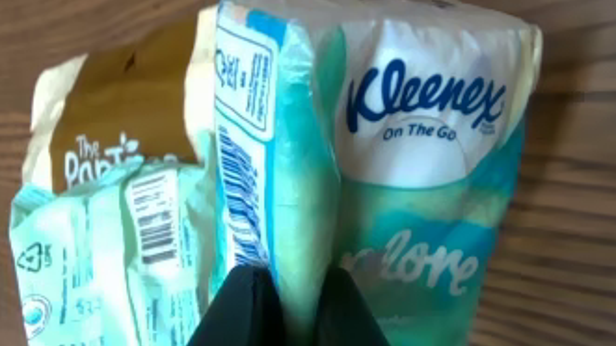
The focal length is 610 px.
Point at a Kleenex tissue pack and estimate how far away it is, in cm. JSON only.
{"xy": [376, 82], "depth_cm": 8.0}
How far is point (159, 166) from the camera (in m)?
0.186
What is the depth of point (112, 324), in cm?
16.6
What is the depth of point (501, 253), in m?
0.138
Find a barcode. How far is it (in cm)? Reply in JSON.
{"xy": [153, 188], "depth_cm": 17.5}
